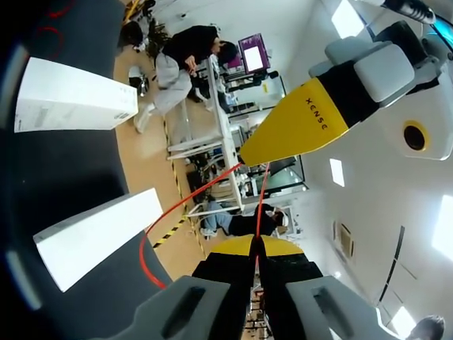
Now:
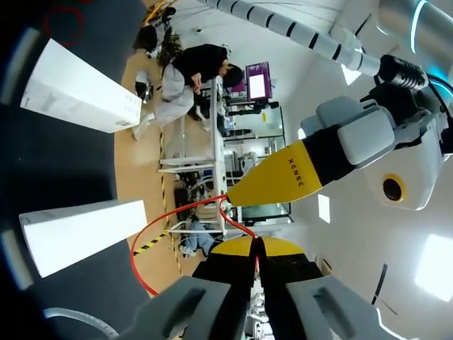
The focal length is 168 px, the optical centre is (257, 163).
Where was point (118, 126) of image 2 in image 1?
[117, 120]
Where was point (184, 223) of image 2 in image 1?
[201, 205]
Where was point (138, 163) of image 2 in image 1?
[145, 155]
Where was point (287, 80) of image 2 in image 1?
[282, 49]
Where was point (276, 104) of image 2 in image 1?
[276, 73]
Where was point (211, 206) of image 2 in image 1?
[225, 184]
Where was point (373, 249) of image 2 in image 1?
[389, 210]
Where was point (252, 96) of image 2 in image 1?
[249, 69]
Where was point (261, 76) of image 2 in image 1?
[256, 48]
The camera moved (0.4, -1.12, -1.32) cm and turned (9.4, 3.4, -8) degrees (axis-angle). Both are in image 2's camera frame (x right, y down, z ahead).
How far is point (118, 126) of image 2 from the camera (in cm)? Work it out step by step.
Same point in image 1: (117, 120)
Lens distortion: too large to triangulate
Depth: about 26.3 cm
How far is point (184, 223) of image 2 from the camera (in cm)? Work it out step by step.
Same point in image 1: (201, 205)
Lens distortion: too large to triangulate
Depth: about 205.5 cm
